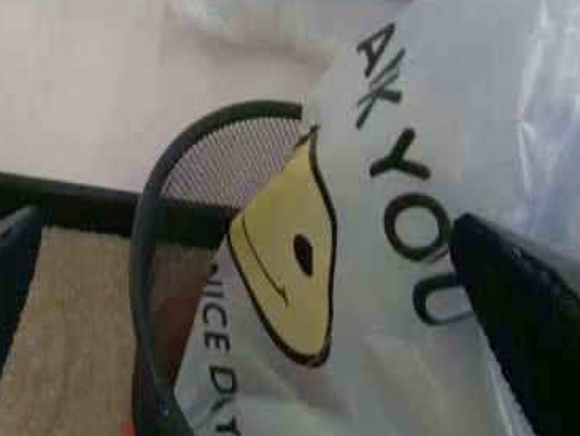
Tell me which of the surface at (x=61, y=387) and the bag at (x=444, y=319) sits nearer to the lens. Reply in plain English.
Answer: Between the surface at (x=61, y=387) and the bag at (x=444, y=319), the one that comes first in depth is the bag at (x=444, y=319).
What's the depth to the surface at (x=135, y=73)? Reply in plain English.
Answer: Along the camera's viewing axis, the surface at (x=135, y=73) is 46.3 cm out.
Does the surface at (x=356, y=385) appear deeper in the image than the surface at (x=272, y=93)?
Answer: no
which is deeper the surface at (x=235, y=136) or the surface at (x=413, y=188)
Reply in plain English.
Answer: Between the surface at (x=235, y=136) and the surface at (x=413, y=188), the greater distance from the camera belongs to the surface at (x=235, y=136).
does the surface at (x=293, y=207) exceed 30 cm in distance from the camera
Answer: no
